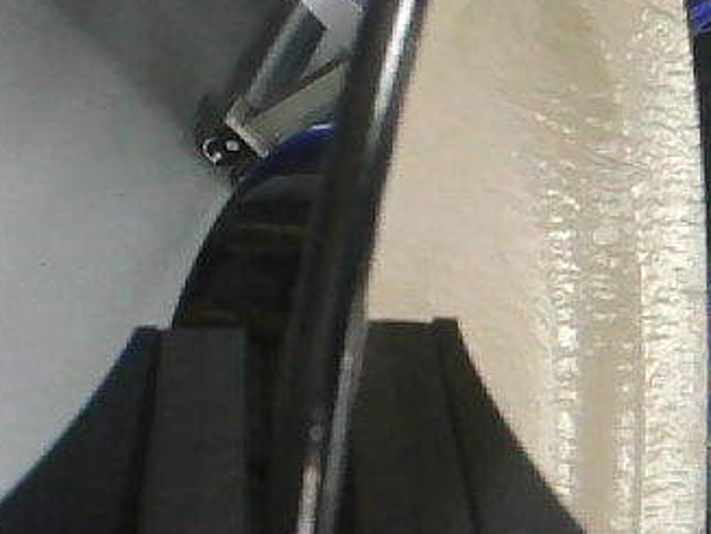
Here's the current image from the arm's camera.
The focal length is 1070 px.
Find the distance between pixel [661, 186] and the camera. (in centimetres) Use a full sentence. The camera is separated from pixel [661, 186] by 24.7 cm.
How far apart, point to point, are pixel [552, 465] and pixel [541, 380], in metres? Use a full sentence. Between pixel [552, 465] and pixel [541, 380], the distance is 0.017 m.
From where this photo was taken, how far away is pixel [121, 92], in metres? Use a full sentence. The z-distance from the camera to pixel [121, 92] is 1.522 m.
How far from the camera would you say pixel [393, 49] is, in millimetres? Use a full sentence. In this image, the depth of pixel [393, 49] is roughly 101 mm.
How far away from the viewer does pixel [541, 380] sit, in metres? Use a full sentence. The range from the camera to pixel [541, 380] is 0.230 m.
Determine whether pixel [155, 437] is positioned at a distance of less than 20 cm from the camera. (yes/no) Yes
